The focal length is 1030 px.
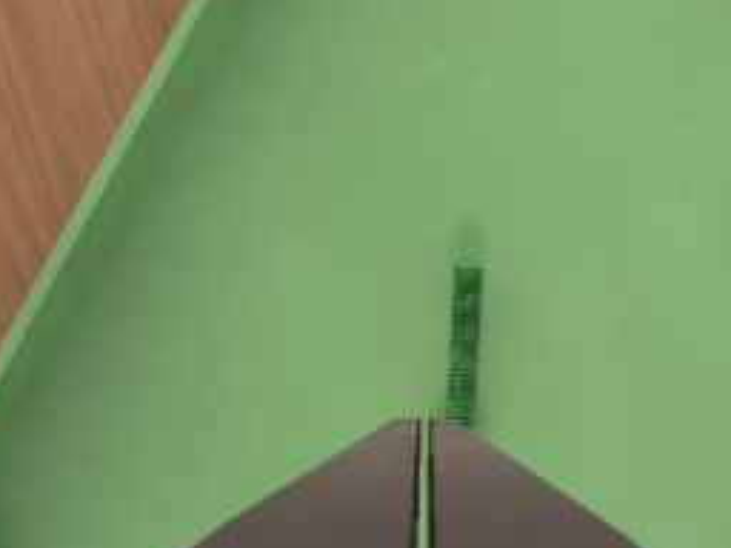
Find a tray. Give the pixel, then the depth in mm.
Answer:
(592, 109), 256 mm

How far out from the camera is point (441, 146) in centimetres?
26.1

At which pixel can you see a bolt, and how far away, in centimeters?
(464, 341), 26.1 centimeters

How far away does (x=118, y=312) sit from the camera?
0.275 m

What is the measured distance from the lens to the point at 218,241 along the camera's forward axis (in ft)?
0.885

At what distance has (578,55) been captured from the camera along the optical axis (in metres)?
0.254

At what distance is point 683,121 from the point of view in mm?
255

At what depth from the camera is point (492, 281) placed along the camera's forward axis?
26.6cm
